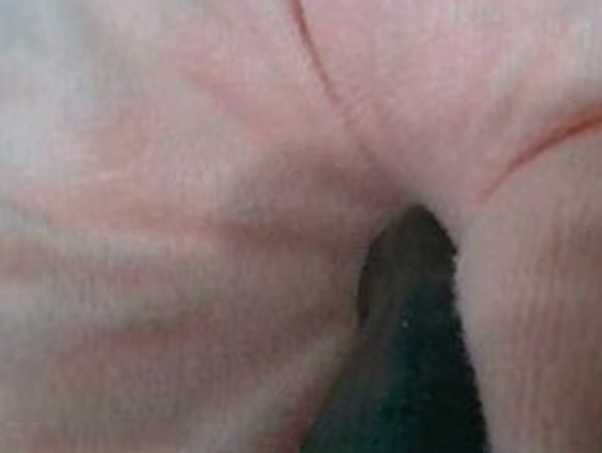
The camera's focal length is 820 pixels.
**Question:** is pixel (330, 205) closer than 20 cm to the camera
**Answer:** Yes.

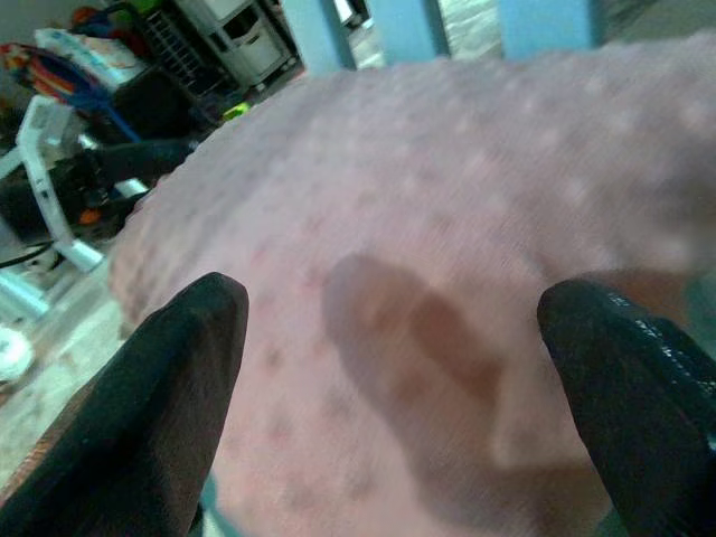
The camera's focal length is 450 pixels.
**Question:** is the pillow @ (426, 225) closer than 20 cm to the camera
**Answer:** Yes.

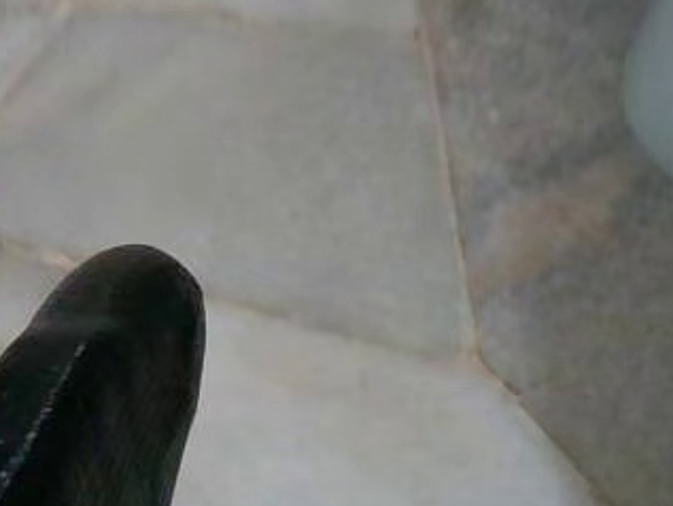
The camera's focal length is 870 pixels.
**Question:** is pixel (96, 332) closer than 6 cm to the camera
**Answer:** No.

